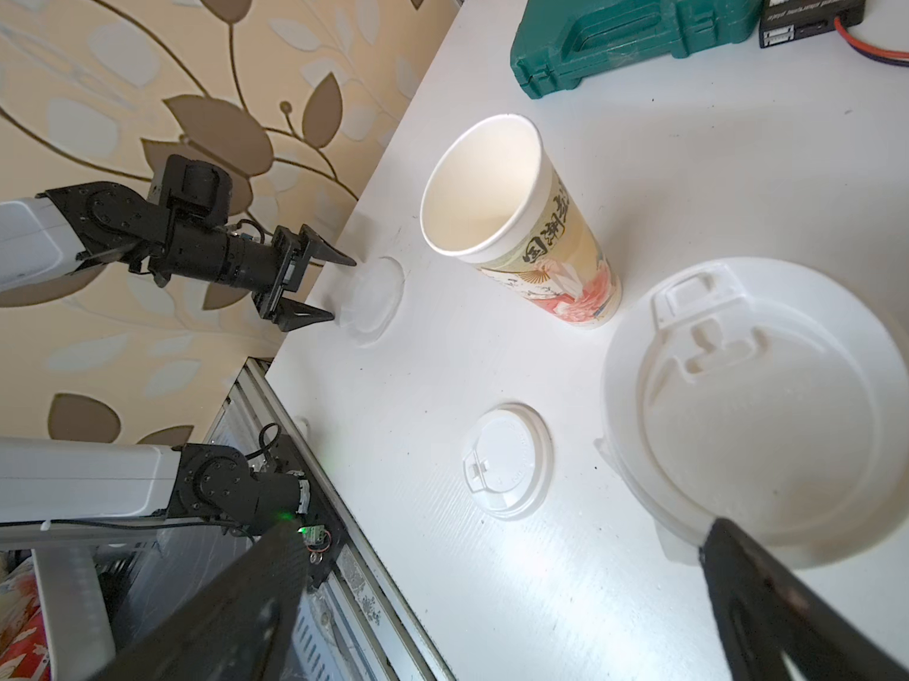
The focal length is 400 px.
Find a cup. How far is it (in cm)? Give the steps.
Pixel: (521, 244)
Edge pixels: (467, 262), (575, 204)
Size in pixels = √((575 − 467)² + (262 − 204)²) = 123 px
Real size ≈ 7.4 cm
Depth = focal length × real size / size in pixels = 400 × 7.4 / 123 = 24.1 cm
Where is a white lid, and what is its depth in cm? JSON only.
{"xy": [770, 415], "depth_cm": 11.4}
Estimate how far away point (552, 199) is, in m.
0.225
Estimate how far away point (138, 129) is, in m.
0.521
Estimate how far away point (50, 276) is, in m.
0.351
